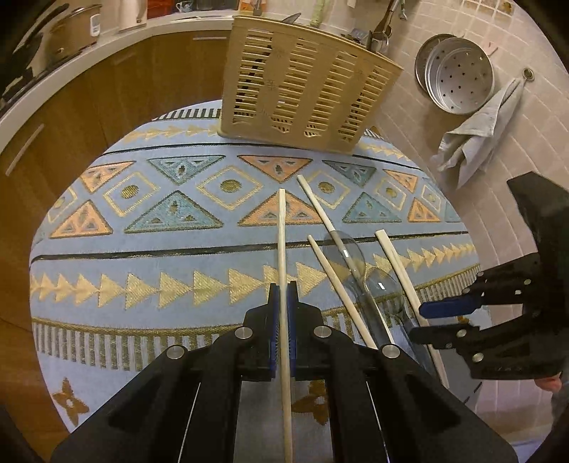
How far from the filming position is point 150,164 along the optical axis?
0.624 ft

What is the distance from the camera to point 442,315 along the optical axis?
0.490 feet

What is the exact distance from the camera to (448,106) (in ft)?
1.414

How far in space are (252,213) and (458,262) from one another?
28.9 centimetres

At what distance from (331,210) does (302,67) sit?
0.150m

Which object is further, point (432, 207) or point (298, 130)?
point (432, 207)

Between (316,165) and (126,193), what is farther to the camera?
(316,165)

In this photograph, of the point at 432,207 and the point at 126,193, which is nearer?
the point at 126,193

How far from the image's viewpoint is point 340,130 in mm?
244

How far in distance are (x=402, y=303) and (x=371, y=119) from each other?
0.216 m

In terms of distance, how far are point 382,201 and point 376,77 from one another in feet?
0.490

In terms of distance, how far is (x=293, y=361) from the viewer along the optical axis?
0.071m

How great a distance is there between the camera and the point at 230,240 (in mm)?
173

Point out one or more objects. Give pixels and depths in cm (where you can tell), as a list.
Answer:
- grey towel [477, 131]
- pale wooden chopstick [282, 232]: 18.3 cm
- blue patterned tablecloth [142, 256]: 14.6 cm
- pot [76, 30]
- beige slotted utensil basket [305, 85]: 18.4 cm
- perforated metal tray [458, 76]

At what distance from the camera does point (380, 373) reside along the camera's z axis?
0.200ft

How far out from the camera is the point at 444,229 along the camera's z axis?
0.864ft

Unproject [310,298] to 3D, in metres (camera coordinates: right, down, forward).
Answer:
(0.021, 0.049, 0.165)

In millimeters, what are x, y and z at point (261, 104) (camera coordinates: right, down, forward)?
(-25, -141, 203)
